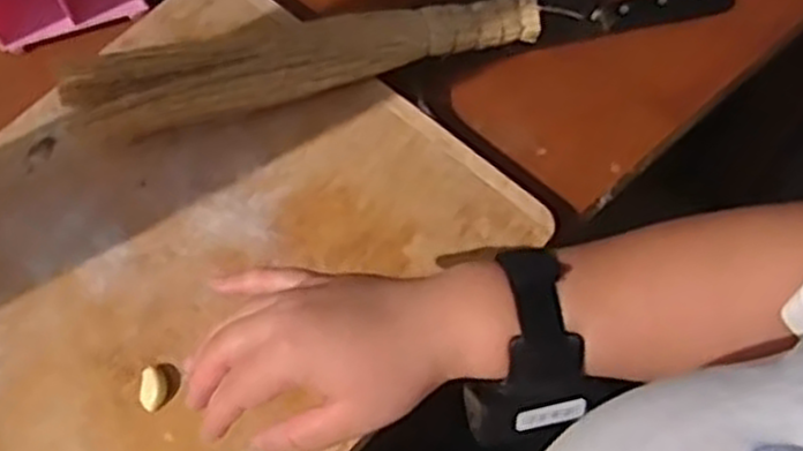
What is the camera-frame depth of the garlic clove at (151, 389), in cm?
62.7
